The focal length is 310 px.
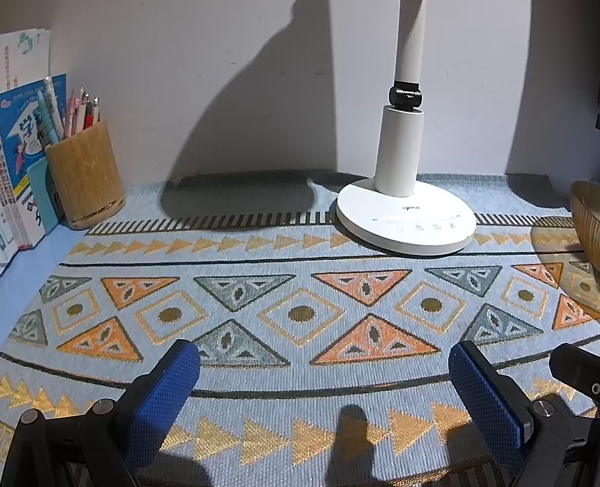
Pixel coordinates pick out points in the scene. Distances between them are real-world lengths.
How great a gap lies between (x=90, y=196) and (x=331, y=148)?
1.045 feet

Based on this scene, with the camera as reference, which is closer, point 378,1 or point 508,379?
point 508,379

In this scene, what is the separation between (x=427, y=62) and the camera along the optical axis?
0.315 metres

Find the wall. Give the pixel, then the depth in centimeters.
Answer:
(225, 47), 31.0 centimeters

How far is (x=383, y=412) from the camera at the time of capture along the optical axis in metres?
0.146

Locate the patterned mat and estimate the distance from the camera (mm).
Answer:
[304,281], 242 mm

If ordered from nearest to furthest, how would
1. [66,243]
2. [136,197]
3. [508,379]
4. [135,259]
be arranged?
1. [508,379]
2. [135,259]
3. [66,243]
4. [136,197]

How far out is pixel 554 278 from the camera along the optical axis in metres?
0.231

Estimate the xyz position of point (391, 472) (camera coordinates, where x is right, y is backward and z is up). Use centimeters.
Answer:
(4.4, -11.5, -11.4)

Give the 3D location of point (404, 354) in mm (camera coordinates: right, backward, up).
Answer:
(66, -179, -71)

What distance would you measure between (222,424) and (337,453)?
0.064 meters

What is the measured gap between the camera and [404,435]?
13.3 cm

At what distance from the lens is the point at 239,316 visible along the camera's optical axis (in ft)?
0.696

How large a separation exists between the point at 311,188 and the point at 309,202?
0.041 metres

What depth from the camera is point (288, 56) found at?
1.051ft

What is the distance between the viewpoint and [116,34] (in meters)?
0.282

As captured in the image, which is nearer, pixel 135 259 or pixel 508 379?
pixel 508 379

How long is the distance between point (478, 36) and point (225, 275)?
1.392 ft

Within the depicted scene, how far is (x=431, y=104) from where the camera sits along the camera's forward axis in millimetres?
346
